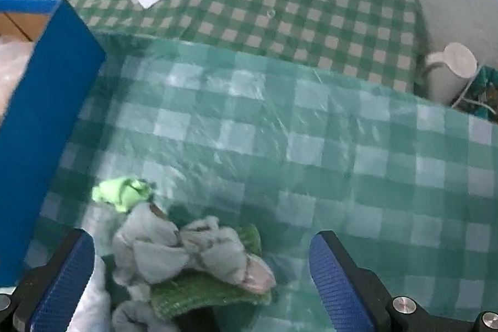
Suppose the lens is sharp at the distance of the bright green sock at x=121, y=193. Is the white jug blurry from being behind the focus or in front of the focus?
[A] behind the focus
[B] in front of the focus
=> A
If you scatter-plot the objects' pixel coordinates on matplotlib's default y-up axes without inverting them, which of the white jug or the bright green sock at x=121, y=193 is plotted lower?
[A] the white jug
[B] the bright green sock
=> A
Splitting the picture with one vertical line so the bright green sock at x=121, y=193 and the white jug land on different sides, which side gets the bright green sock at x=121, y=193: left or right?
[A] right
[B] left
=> B
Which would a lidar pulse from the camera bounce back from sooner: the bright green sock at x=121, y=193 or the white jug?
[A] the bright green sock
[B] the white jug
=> A
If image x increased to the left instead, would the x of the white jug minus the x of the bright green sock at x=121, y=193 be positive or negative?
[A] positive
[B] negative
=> B
